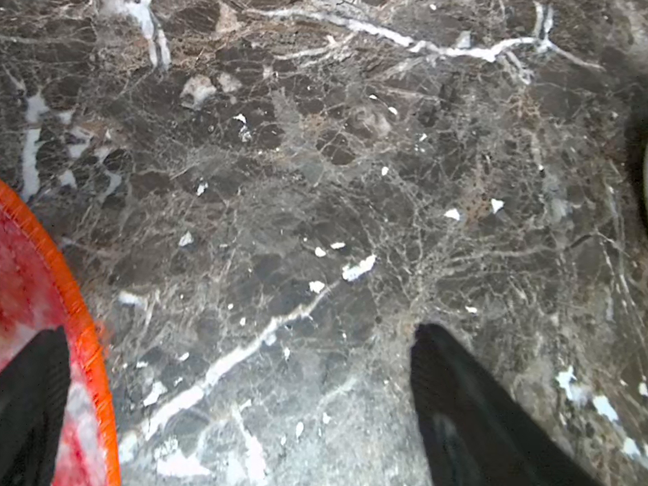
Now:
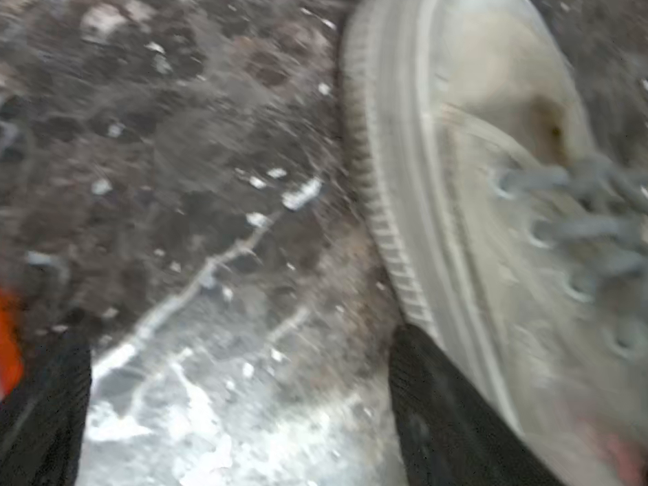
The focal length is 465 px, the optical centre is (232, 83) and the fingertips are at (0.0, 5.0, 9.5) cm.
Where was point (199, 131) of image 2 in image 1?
[272, 199]
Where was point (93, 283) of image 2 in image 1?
[172, 328]
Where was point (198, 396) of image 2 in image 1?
[254, 446]
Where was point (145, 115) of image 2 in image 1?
[227, 178]
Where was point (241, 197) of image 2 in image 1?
[304, 264]
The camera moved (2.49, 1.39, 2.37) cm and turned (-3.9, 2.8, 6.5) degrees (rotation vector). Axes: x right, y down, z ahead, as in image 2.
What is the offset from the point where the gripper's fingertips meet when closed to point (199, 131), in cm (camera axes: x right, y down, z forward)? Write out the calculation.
In image 1: (272, 199)
Lens distortion: small
Without the rotation = (272, 199) rotated by (3.9, -2.8, -6.5) degrees = (260, 162)
Shift in x = 260 - 199 = 61 px
Pixels from centre = 260 - 232 = 28 px
Depth = (focal length · move right - pixels from centre · move ahead) / shift = (465 · 2.49 - 28 · 2.37) / 61 = (1157.85 - 66.36) / 61 = 1091.49 / 61 = 17.9 cm
Right of the camera ≈ -1.3 cm
Down from the camera ≈ 1.7 cm
Offset = (right, down, depth) - fingertips = (-1.3, 1.7, 17.9) - (0.0, 5.0, 9.5) = (-1.3, -3.3, 8.4) cm
Is that point where the fingertips would close? no
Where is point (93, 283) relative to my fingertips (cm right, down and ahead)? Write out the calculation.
In image 1: (172, 328)
Lens distortion: small
Without the rotation = (172, 328) rotated by (3.9, -2.8, -6.5) degrees = (177, 297)
Shift in x = 177 - 93 = 84 px
Pixels from centre = 177 - 232 = -55 px
Depth = (focal length · move right - pixels from centre · move ahead) / shift = (465 · 2.49 - (-55) · 2.37) / 84 = (1157.85 - (-130.35)) / 84 = 1288.2 / 84 = 15.3 cm
Right of the camera ≈ -4.6 cm
Down from the camera ≈ 6.2 cm
Offset = (right, down, depth) - fingertips = (-4.6, 6.2, 15.3) - (0.0, 5.0, 9.5) = (-4.6, 1.2, 5.8) cm
Is that point where the fingertips would close? no
